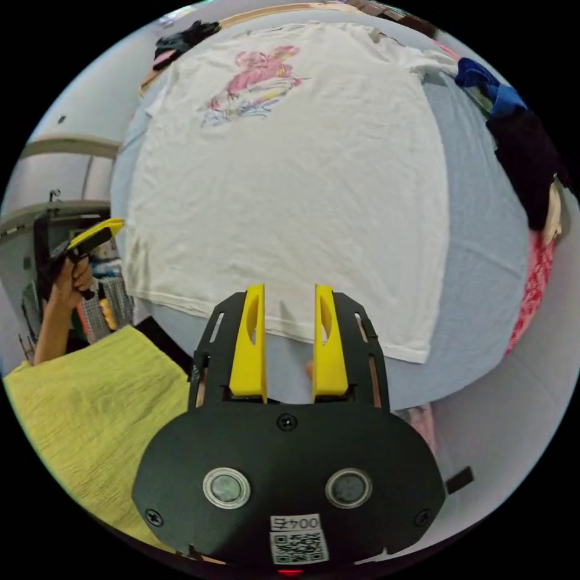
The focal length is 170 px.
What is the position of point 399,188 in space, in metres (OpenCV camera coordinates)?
(0.252, -0.243, 0.286)

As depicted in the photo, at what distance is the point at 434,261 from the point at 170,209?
77.1 centimetres

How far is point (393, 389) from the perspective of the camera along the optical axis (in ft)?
1.34

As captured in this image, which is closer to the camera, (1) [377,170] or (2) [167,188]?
(1) [377,170]

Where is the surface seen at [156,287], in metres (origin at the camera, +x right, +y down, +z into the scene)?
(-0.493, -0.029, 0.515)

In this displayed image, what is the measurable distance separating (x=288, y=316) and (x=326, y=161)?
38.8 cm

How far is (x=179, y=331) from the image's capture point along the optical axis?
55.0 cm

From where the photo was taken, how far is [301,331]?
0.43 m

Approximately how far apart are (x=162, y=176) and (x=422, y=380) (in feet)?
3.60

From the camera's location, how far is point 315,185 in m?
0.33

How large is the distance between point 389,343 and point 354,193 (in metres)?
0.38

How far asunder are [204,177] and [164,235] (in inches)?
9.25

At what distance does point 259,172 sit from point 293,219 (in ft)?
0.50

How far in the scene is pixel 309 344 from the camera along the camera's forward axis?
17.12 inches

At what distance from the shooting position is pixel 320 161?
1.019 feet

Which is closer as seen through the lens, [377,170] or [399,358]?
[377,170]

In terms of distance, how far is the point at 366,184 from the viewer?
30.4 cm

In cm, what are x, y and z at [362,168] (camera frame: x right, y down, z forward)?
(16.9, -28.5, 29.4)

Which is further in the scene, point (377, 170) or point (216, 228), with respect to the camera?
point (216, 228)

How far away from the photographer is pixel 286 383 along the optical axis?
48.8cm

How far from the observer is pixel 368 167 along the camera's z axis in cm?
29.0
